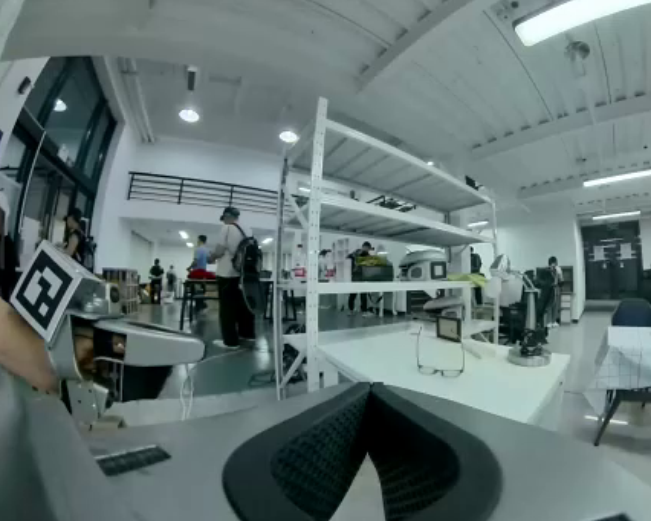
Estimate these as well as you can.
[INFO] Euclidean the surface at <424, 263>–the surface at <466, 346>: 962 mm
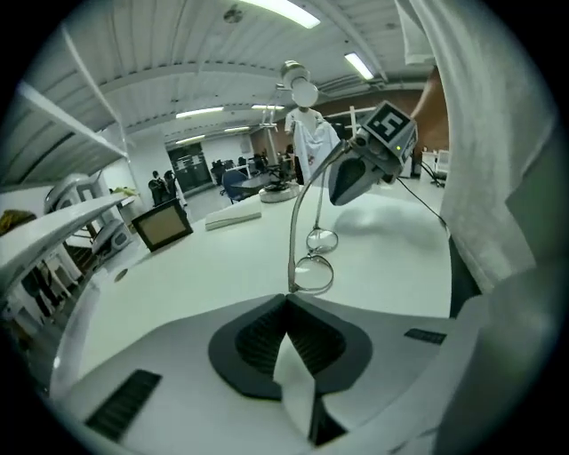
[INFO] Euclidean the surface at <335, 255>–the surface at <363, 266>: 42 mm
